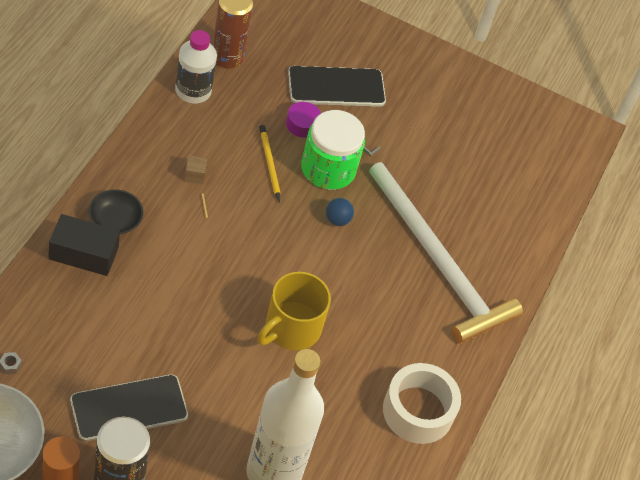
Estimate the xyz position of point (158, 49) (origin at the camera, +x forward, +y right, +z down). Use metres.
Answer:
(3.253, -0.356, -0.420)

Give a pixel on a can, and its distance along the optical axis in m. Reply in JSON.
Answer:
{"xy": [122, 450], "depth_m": 1.834}

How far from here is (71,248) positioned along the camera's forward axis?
6.830ft

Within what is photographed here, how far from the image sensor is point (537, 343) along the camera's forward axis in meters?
2.971

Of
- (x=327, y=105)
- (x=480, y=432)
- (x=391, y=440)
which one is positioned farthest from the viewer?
(x=480, y=432)

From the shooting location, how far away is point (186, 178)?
222.5 cm

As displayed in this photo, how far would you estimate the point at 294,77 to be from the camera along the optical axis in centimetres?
237.3

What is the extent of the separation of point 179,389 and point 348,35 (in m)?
0.735

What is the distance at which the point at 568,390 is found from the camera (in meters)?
2.920

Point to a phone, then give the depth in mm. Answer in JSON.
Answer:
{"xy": [131, 401], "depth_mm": 2001}

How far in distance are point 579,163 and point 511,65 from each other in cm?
105.4

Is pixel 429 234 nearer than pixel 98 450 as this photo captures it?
No

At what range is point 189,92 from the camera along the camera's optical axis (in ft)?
7.548

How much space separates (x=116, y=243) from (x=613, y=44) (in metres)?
1.747

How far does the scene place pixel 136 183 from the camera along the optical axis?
2.217m

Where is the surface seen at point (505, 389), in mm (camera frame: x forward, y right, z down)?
(2898, 364, 293)

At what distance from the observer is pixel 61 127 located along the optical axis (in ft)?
10.142

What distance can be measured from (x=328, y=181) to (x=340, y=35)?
0.326 m
